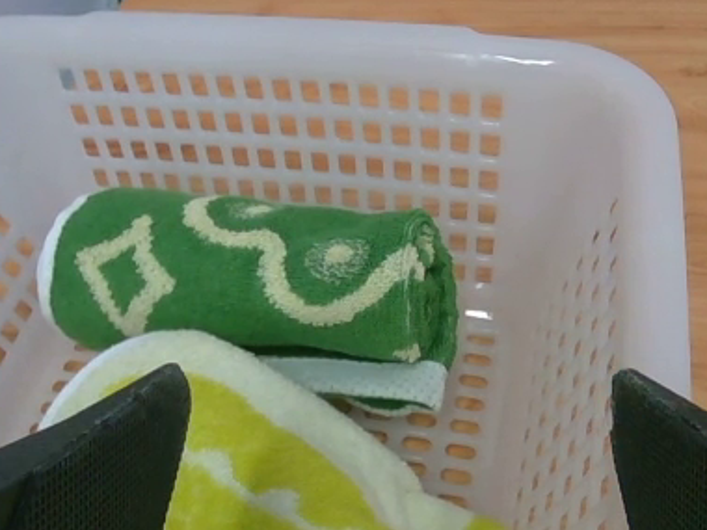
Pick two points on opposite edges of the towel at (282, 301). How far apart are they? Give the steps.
True size ≈ 14.4 cm
Edges: (40, 282), (456, 315)
Apparent size = √((456 - 40)² + (315 - 282)²) = 417 px
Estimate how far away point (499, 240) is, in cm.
26.7
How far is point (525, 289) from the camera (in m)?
0.268
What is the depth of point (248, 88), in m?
0.258
